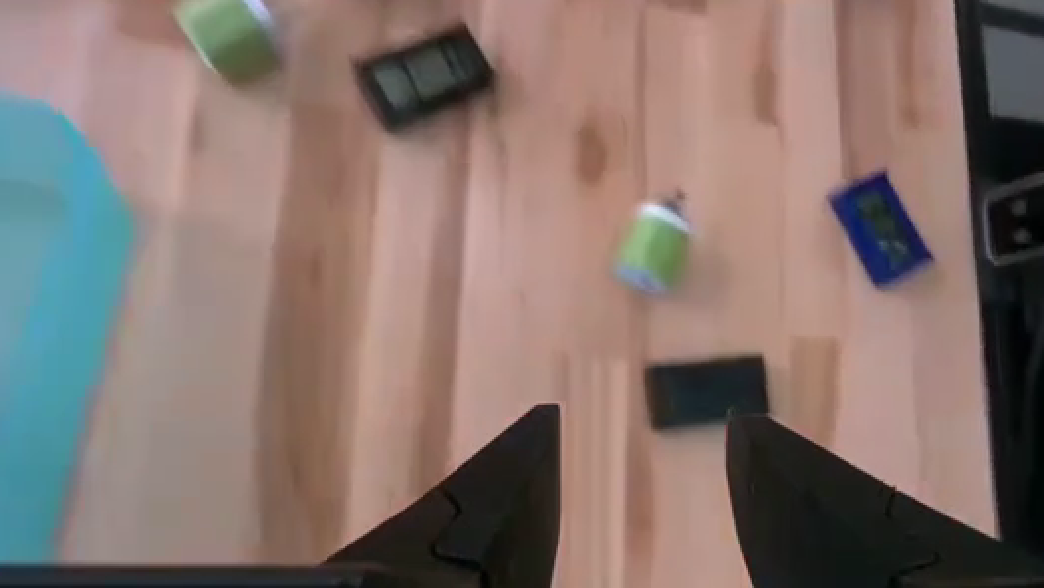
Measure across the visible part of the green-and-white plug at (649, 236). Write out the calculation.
Real span: about 3.1 cm
Edges: (630, 228), (686, 252)
Apparent span = sqrt((686 - 630)^2 + (252 - 228)^2) = 61 px
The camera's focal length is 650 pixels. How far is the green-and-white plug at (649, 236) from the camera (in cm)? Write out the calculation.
Depth = focal length * real span / apparent span = 650 * 3.1 / 61 = 33.0 cm
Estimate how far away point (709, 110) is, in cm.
37.5
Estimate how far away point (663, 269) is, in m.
0.32
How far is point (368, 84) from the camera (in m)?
0.31
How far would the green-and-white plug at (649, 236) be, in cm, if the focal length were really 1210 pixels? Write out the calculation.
Depth = focal length * real span / apparent span = 1210 * 3.1 / 61 = 61.5 cm
